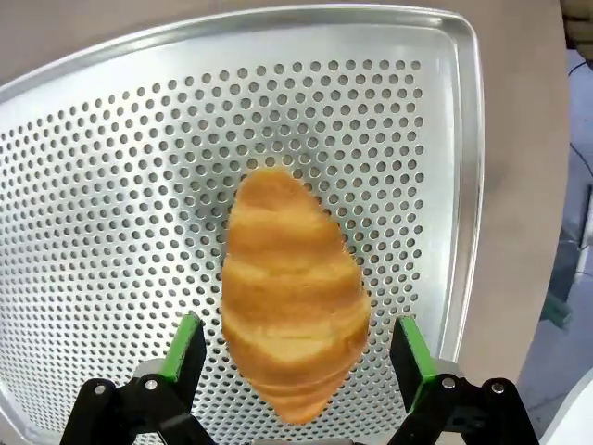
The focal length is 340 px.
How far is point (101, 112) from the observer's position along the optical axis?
0.446 ft

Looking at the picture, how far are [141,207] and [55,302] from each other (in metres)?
0.095

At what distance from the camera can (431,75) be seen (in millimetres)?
139

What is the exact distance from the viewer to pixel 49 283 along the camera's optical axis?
164 millimetres

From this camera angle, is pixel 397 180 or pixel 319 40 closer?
pixel 319 40

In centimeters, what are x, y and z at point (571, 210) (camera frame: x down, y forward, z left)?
(-8.2, 117.0, -125.7)

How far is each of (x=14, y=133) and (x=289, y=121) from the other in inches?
6.08

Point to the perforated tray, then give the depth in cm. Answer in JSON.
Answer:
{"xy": [94, 186], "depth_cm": 14.8}

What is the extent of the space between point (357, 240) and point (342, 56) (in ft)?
0.293

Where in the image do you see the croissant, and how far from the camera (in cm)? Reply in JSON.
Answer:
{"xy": [292, 296], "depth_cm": 12.6}

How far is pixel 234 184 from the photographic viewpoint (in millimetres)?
153

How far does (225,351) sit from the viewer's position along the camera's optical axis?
0.186 m

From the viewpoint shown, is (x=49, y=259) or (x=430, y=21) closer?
(x=430, y=21)

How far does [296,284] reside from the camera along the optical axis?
0.416 ft

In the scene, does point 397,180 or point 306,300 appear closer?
point 306,300

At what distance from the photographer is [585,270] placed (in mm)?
1152

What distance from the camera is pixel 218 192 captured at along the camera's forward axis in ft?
0.504

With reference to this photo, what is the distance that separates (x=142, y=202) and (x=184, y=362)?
0.084 meters

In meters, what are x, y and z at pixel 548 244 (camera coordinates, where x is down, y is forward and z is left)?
(0.010, 0.179, -0.167)
